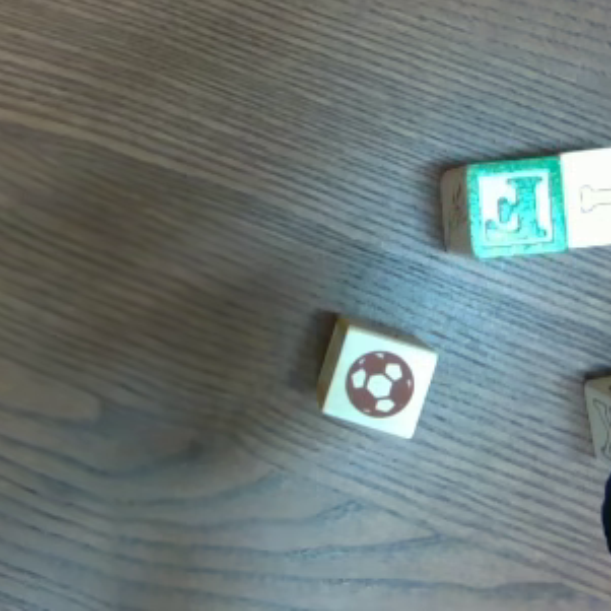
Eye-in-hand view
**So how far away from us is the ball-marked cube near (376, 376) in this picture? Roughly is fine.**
The camera is 21 cm from the ball-marked cube near (376, 376).

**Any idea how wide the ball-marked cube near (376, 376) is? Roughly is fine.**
About 3 cm.

